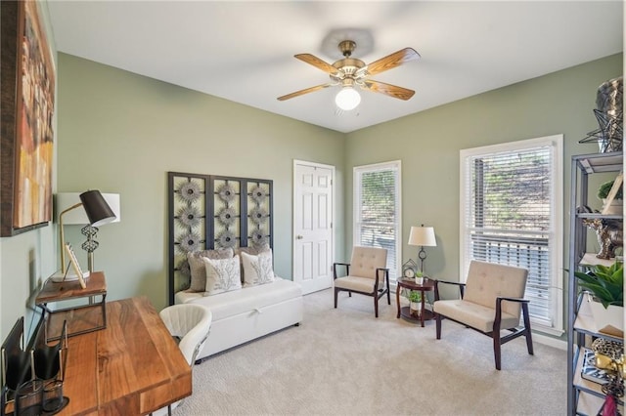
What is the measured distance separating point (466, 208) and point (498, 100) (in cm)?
133

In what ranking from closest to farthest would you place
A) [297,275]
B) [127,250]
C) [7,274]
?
[7,274] < [127,250] < [297,275]

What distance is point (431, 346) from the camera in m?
2.88

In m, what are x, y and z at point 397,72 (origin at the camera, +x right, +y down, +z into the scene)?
(0.87, -1.39, 2.88)

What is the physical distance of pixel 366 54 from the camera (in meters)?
2.55

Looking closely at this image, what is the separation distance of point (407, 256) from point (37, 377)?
4041 millimetres

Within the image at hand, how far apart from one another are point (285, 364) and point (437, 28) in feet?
10.2

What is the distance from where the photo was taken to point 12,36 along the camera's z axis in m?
0.91

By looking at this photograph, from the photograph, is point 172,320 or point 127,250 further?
point 127,250

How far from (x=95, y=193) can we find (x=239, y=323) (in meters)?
1.85

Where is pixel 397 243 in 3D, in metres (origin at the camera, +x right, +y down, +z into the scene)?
(1.33, 0.56, 4.39)

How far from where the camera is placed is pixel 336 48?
96.4 inches

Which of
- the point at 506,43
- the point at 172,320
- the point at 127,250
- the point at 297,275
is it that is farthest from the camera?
the point at 297,275

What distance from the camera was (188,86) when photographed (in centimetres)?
328

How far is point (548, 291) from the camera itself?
295 centimetres

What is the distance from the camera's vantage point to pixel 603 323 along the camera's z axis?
1.41 metres

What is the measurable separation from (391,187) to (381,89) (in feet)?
7.23

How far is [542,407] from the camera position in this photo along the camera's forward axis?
1995 mm

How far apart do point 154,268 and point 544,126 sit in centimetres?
448

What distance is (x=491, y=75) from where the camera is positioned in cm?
296

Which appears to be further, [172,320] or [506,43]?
[506,43]

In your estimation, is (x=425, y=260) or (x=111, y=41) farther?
(x=425, y=260)

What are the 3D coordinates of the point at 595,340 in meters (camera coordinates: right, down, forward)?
(1.73, 0.81, 1.71)
